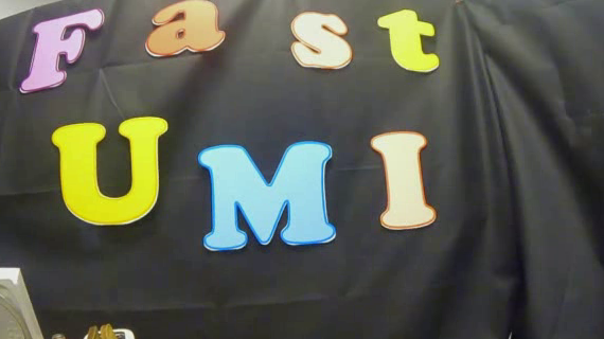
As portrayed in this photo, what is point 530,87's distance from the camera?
91.4 cm

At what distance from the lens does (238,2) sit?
0.990m

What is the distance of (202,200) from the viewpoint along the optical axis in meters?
0.851

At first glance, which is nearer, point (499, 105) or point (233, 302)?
point (233, 302)

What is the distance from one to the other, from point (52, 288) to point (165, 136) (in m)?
0.584

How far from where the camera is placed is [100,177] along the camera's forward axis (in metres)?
0.787

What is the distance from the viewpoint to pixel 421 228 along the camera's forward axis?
932 millimetres

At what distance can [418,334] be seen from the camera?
85.5 centimetres

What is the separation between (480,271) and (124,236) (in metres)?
1.023

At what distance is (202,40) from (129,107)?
311mm

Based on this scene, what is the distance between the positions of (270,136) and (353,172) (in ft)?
0.828

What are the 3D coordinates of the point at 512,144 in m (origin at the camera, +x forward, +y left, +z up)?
(0.945, -0.675, 0.117)

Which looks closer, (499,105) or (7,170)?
(7,170)

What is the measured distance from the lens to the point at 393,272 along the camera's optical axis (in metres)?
0.894

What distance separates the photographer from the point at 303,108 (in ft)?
3.119

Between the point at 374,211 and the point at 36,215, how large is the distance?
95.4 centimetres

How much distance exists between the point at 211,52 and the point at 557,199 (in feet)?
3.636

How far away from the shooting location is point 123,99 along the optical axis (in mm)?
833

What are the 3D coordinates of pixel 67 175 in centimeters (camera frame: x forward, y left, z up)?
(75.8, 62.2, 0.6)

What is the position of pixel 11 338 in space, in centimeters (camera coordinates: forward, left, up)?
(33.6, 48.0, -29.4)
